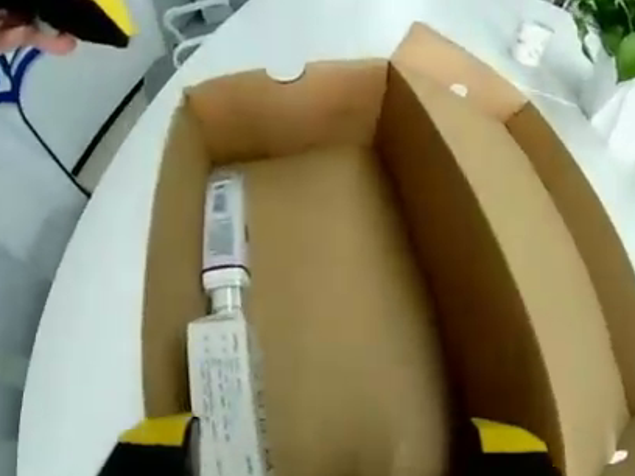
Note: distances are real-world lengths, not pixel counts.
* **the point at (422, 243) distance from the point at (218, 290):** 13.4 centimetres
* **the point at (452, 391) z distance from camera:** 17.2 centimetres
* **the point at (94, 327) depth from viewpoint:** 19.9 centimetres
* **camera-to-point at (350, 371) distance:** 18.2 centimetres
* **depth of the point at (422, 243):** 21.3 centimetres
